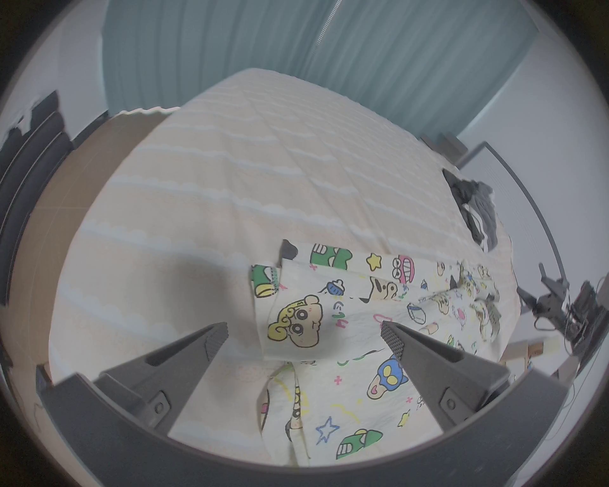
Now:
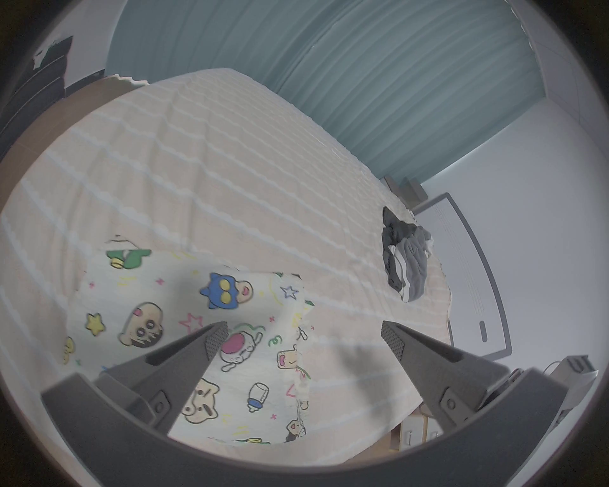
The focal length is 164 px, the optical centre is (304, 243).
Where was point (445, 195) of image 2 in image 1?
[484, 144]
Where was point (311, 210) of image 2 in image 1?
[413, 186]
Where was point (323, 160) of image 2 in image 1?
[387, 137]
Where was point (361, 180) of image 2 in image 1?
[415, 147]
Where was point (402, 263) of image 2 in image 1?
[478, 218]
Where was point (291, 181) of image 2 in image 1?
[389, 163]
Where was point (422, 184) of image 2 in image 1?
[458, 136]
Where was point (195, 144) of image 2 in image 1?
[312, 142]
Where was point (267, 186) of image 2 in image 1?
[383, 172]
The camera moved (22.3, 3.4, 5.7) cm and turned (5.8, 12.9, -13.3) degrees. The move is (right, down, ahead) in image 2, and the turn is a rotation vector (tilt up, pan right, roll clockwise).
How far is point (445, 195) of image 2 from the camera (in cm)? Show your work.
Same point in image 1: (484, 144)
Lens distortion: too large to triangulate
Depth by eye ≈ 125.9 cm
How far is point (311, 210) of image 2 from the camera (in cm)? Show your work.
Same point in image 1: (413, 186)
Lens distortion: too large to triangulate
Depth by eye ≈ 42.3 cm
